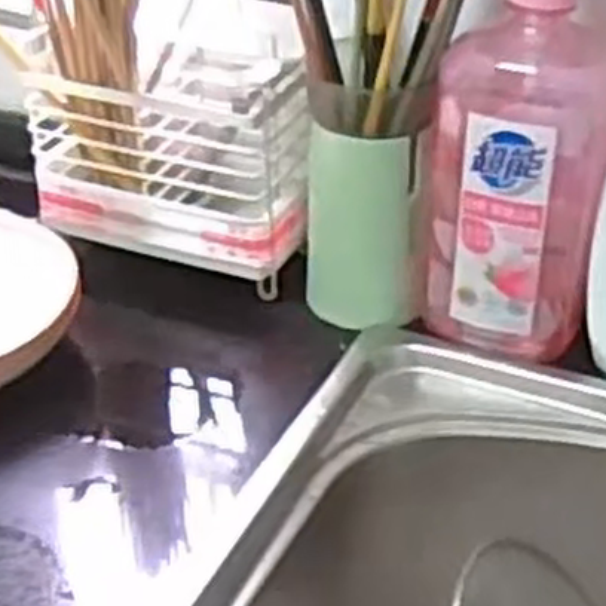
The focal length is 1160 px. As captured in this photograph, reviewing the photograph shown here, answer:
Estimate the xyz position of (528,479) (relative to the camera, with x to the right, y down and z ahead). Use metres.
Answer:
(0.125, 0.098, 0.633)

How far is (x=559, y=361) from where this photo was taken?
65.7 centimetres

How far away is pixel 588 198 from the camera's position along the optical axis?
613mm

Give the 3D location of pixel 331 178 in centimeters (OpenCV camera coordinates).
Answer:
(1.7, -7.1, 66.7)

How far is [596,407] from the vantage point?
0.652m

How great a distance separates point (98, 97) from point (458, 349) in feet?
0.829

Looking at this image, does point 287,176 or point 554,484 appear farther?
point 287,176

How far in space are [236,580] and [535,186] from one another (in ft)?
0.828

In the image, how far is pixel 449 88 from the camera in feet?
2.008

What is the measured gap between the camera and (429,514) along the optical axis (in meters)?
0.628

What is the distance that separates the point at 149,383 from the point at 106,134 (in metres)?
0.172

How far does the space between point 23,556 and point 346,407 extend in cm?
18.7

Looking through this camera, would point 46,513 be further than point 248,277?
No

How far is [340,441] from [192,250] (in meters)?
0.160

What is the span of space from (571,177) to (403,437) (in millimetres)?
165

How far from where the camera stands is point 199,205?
70.5cm

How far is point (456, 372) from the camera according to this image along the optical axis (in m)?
0.657

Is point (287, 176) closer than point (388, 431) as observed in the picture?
No

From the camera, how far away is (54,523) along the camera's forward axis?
575mm

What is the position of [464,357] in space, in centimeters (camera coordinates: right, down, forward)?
(9.2, 3.1, 65.9)

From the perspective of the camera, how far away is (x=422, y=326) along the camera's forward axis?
687 mm
